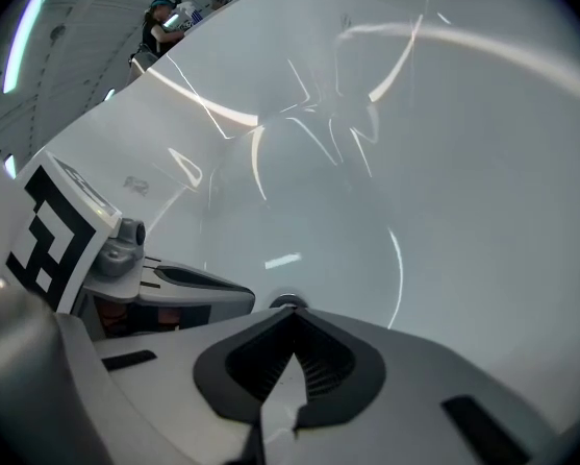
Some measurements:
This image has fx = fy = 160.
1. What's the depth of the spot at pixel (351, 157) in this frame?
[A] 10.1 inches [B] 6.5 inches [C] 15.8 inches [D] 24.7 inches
A
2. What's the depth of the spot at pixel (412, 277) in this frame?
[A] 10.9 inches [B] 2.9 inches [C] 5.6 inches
C
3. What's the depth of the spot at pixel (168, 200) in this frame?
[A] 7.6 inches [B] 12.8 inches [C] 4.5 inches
B
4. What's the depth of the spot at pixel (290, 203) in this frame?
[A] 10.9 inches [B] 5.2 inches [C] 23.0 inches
A
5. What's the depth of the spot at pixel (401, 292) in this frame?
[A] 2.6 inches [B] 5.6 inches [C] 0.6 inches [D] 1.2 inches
B
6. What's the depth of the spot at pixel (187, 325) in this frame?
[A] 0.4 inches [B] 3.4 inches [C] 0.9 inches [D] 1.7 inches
B
